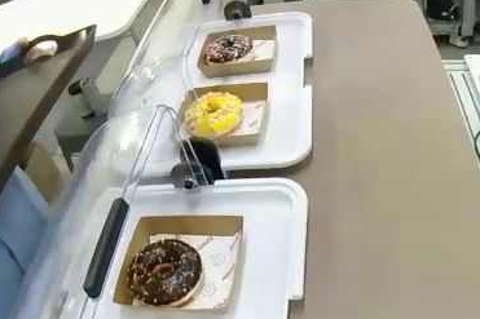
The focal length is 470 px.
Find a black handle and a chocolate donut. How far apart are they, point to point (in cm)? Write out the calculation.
Black handle: pixel (106, 244), depth ≈ 36.1 cm
Chocolate donut: pixel (167, 270), depth ≈ 54.8 cm
Gap across the image ≈ 4.0 cm
Depth gap = 54.8 − 36.1 = 18.7 cm
Straight-line distance = √(gap across the image² + depth gap²) = √(4.0² + 18.7²) = 19.1 cm
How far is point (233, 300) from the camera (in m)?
0.538
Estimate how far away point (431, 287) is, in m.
0.509
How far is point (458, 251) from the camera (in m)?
0.531
